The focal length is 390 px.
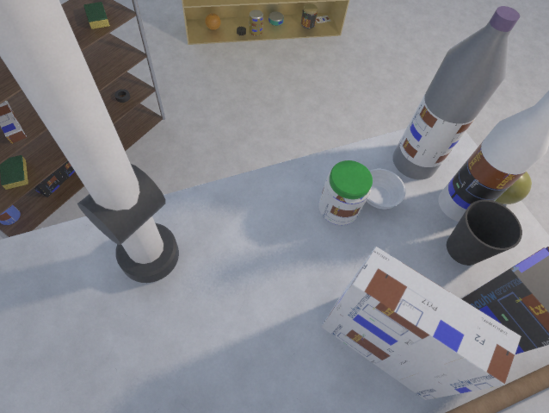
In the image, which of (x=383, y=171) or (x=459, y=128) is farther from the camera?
(x=383, y=171)

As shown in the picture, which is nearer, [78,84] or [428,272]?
[78,84]

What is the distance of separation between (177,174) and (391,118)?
1.053 m

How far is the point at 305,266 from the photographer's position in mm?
634

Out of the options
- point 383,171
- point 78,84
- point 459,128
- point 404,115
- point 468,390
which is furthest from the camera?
point 404,115

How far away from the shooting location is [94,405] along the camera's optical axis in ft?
1.683

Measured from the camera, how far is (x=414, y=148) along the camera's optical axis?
0.685m

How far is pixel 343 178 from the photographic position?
1.987ft

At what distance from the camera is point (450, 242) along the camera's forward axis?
25.67 inches

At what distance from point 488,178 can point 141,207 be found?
0.504 m

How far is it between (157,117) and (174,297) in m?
1.367

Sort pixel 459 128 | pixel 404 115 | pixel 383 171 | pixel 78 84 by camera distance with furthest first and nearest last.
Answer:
pixel 404 115, pixel 383 171, pixel 459 128, pixel 78 84

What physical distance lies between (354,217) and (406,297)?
25.7 centimetres

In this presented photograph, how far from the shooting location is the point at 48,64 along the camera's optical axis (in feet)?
0.913

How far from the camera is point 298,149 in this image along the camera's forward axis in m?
1.756

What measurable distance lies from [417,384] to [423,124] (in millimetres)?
396

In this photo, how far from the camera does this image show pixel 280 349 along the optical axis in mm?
566

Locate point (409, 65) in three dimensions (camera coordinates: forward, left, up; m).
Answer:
(2.107, -0.730, 0.766)

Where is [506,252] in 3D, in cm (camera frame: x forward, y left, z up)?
(67.4, -40.3, -7.9)

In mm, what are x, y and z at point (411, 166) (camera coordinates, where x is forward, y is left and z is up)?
(717, -253, 73)

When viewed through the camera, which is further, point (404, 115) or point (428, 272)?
point (404, 115)

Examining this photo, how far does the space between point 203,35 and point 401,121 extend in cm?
114.1

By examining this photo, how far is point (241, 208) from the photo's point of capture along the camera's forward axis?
2.233ft
